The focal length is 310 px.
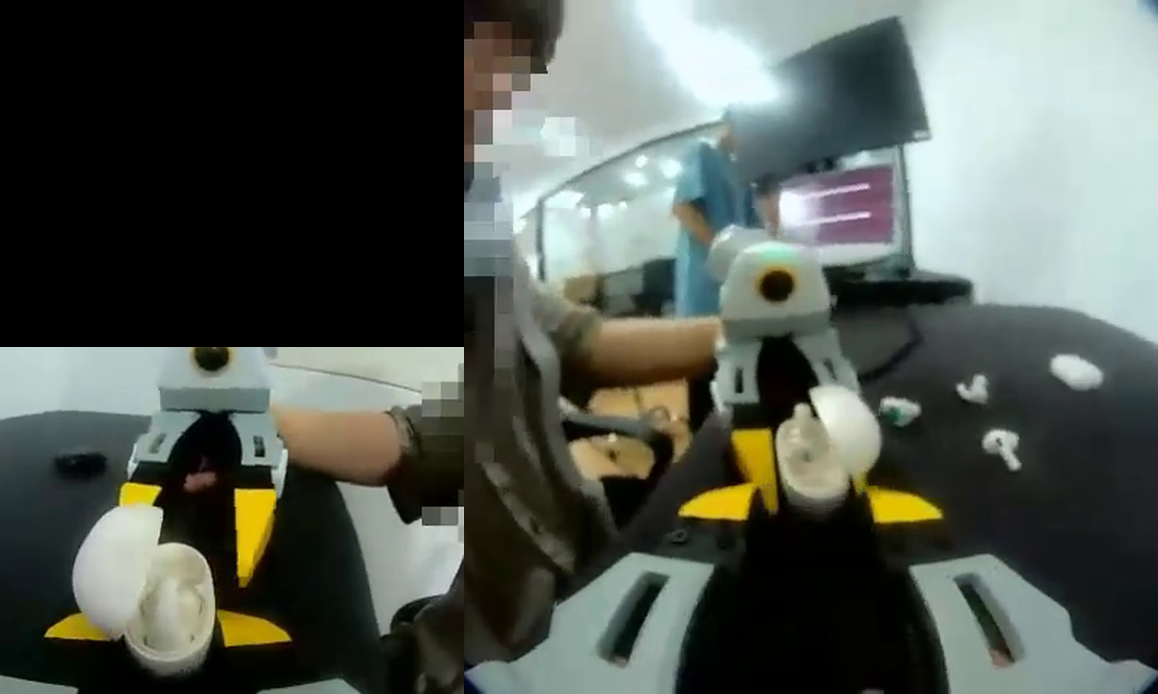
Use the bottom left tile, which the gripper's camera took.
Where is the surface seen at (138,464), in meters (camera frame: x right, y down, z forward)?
(-0.052, -0.031, 0.164)

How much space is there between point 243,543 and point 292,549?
0.269ft

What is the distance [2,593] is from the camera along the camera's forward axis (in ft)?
0.38

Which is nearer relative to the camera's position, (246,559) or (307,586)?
(246,559)

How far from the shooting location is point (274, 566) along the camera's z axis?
0.596 ft

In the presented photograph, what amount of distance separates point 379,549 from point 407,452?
0.51 m

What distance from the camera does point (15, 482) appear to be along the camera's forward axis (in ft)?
0.78

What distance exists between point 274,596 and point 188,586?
0.230 ft

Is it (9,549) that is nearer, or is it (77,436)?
(9,549)

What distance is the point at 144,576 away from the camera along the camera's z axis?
0.09 meters

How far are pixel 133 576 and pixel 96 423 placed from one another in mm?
566

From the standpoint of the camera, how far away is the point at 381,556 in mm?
739

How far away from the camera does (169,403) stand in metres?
0.20

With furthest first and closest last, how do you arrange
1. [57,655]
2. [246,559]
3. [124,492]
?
[124,492], [246,559], [57,655]

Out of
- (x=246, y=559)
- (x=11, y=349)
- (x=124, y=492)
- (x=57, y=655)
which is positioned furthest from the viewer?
(x=11, y=349)

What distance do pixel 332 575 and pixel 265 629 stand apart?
0.10m

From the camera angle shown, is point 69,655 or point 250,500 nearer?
point 69,655

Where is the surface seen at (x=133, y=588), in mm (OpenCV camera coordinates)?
(-29, 22, 90)

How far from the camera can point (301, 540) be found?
0.705 feet

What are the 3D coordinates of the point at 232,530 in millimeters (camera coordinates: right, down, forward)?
(0, 5, 137)

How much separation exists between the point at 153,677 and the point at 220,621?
0.03m

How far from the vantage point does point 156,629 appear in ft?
0.29

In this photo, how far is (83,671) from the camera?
0.07 meters
